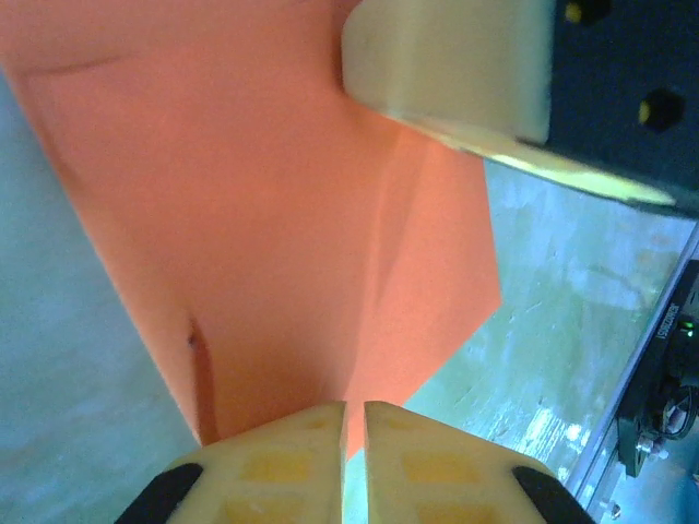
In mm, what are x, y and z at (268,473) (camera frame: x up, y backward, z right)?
(-31, -63, -12)

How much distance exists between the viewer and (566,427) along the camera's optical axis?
0.210 m

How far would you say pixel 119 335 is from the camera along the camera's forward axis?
0.207 ft

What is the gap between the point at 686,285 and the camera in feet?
1.166

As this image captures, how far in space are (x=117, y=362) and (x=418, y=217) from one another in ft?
0.238

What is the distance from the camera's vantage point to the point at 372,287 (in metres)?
0.099

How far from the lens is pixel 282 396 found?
0.086m

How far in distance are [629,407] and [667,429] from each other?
41 millimetres

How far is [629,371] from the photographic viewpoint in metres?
0.284

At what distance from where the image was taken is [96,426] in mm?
63

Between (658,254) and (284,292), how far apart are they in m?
0.309

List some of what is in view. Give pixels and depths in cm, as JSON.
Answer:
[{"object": "paper", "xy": [273, 218], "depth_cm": 7.8}]

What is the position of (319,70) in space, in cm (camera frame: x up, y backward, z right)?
(3.6, -8.0, -0.6)

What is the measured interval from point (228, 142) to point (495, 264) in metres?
0.096

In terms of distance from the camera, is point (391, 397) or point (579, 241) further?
point (579, 241)

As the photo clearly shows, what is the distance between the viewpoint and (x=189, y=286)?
6.9 centimetres

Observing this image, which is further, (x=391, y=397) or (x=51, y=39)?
(x=391, y=397)

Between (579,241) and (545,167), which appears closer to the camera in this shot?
(545,167)
